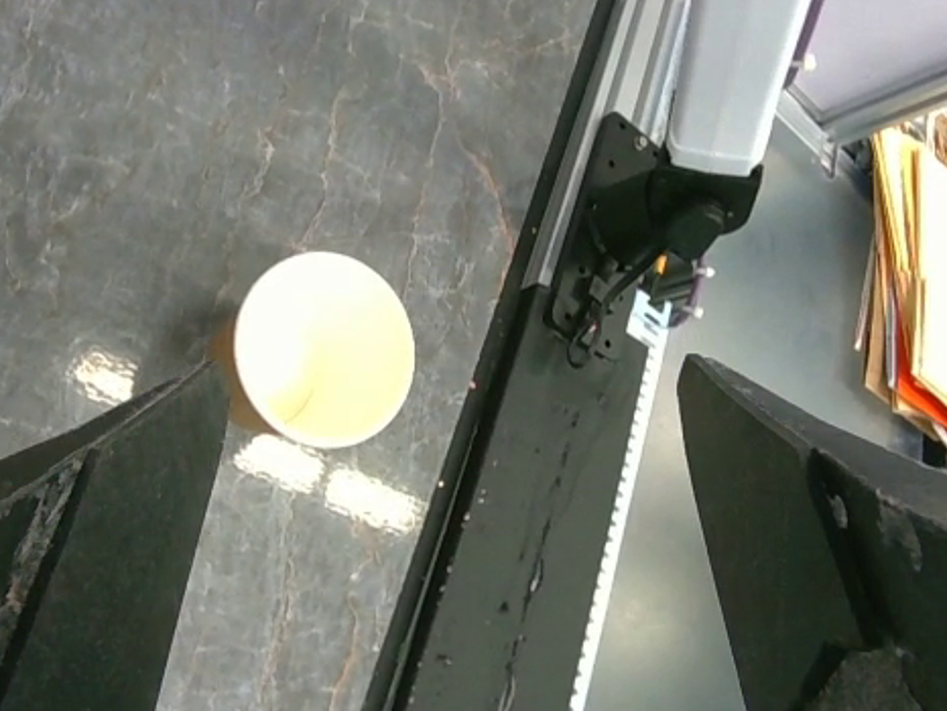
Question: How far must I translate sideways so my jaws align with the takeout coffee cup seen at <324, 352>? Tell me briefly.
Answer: Around 7.2 centimeters to the left.

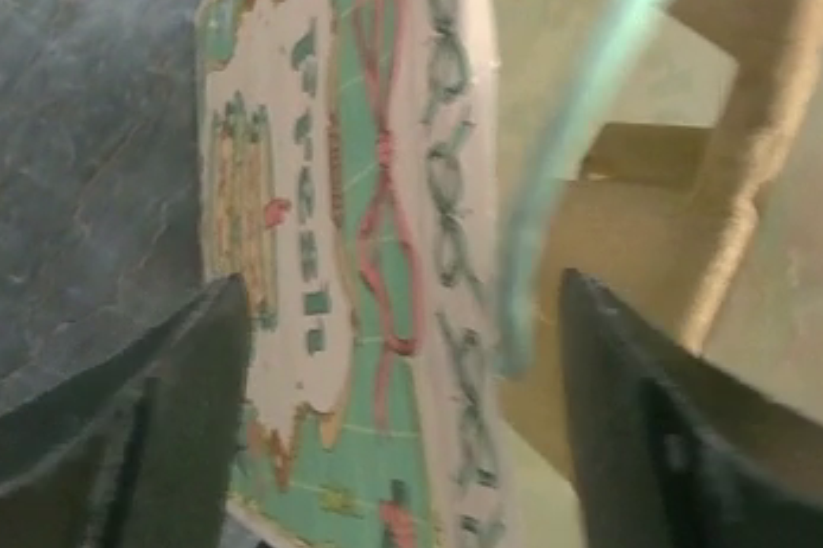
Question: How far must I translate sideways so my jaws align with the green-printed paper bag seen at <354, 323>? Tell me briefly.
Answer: Around 1.1 centimeters to the left.

